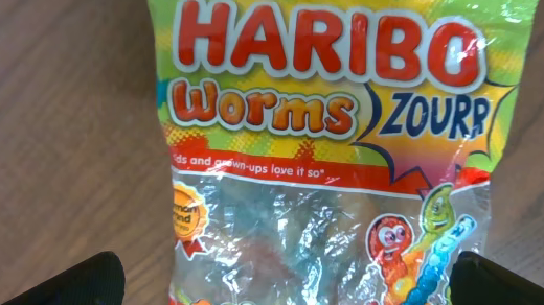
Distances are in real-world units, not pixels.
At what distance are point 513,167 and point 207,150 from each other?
0.119 m

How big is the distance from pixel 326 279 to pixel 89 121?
0.124m

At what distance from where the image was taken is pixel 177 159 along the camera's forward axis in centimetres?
12.2

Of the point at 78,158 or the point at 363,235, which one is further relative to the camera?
the point at 78,158

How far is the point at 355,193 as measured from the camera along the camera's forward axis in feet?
0.368

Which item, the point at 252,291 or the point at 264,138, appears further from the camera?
the point at 252,291

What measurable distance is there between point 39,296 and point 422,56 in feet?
0.370

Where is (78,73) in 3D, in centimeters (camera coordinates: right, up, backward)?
(-8.5, 3.5, -15.3)

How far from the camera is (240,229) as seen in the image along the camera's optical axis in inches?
4.91

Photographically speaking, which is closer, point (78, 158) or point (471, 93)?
point (471, 93)

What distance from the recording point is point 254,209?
121mm

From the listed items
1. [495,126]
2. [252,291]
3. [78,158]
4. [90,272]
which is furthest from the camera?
[78,158]

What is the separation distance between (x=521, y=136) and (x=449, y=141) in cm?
4.8

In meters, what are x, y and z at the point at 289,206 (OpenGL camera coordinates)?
(0.006, -0.019, -0.118)

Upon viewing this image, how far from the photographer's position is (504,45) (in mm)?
102

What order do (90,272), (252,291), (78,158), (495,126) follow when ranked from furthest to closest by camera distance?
(78,158)
(252,291)
(495,126)
(90,272)

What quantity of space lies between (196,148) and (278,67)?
1.60 inches

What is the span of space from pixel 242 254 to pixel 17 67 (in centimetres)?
13.3

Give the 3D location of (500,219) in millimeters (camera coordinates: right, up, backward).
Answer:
(95, -28, -136)

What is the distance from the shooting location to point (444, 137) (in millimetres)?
104

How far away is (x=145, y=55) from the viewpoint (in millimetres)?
146

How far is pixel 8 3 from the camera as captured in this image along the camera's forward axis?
15.1cm

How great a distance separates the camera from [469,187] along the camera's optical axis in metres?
0.114
